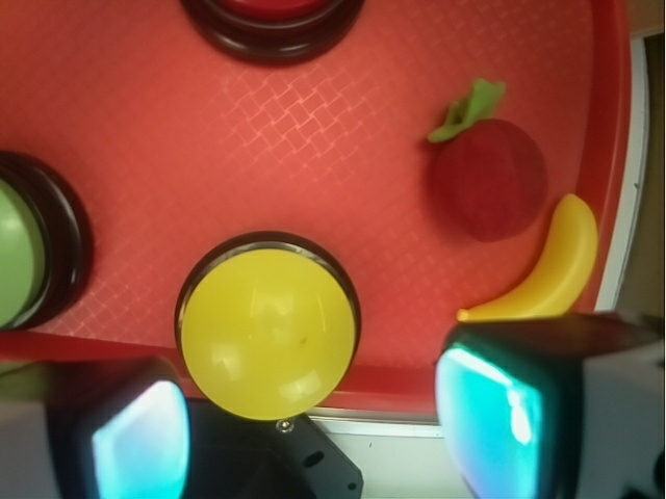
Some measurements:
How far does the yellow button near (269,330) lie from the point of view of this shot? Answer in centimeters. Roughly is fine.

14 cm.

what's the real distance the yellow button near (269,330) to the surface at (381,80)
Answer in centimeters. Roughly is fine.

13 cm.

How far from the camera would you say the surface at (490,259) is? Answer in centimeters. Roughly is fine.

18 cm.

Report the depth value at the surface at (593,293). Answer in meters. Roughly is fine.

0.18 m.

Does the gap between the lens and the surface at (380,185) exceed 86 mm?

Yes.

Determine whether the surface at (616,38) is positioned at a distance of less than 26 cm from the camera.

Yes.

